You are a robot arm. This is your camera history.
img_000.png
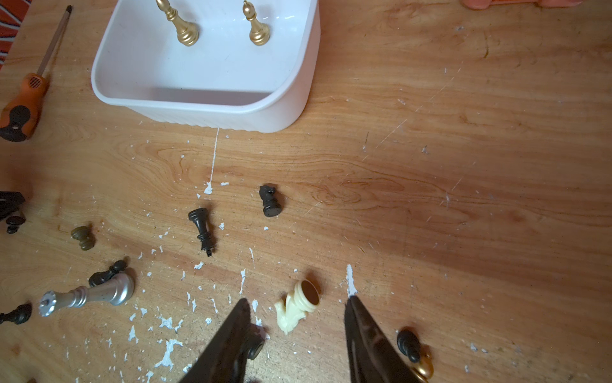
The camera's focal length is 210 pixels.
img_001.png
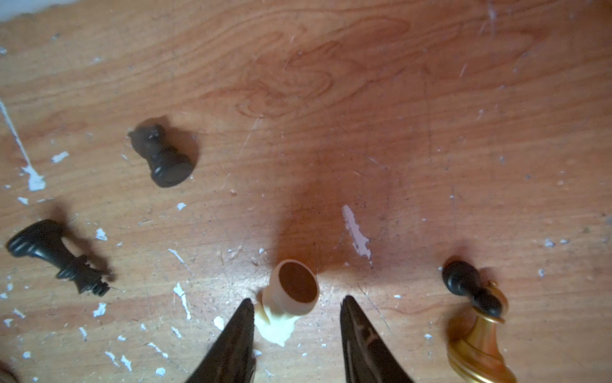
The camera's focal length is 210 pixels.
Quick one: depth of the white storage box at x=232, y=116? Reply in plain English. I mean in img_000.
The white storage box at x=232, y=116 lies at roughly 186 mm from the camera.
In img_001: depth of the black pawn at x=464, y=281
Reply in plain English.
The black pawn at x=464, y=281 has a depth from the camera of 101 mm.
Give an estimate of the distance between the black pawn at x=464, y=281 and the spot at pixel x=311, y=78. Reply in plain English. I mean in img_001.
As the crow flies, the black pawn at x=464, y=281 to the spot at pixel x=311, y=78 is 115 mm.
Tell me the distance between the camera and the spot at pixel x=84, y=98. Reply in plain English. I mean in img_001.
Along the camera's viewing axis, the spot at pixel x=84, y=98 is 109 mm out.
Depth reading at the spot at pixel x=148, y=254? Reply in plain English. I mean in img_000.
Relative to the camera, the spot at pixel x=148, y=254 sits at a depth of 247 mm.
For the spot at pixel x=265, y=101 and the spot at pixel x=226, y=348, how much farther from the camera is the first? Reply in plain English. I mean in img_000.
The depth gap between the spot at pixel x=226, y=348 and the farther spot at pixel x=265, y=101 is 100 mm.
